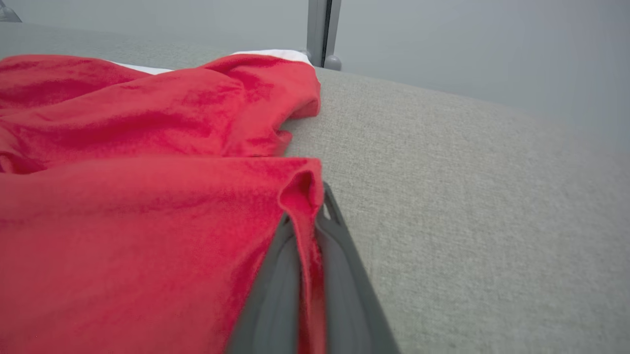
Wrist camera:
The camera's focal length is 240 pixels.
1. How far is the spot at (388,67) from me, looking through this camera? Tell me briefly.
Roughly 0.519 meters from the viewpoint.
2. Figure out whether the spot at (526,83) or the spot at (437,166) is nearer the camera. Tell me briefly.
Pretty sure it's the spot at (437,166).
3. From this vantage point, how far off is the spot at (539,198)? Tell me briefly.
Roughly 0.176 meters.
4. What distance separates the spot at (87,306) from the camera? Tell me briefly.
Approximately 0.103 meters.
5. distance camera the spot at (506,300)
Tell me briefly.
Its depth is about 0.128 meters.
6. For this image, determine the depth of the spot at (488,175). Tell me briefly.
It's 0.186 meters away.
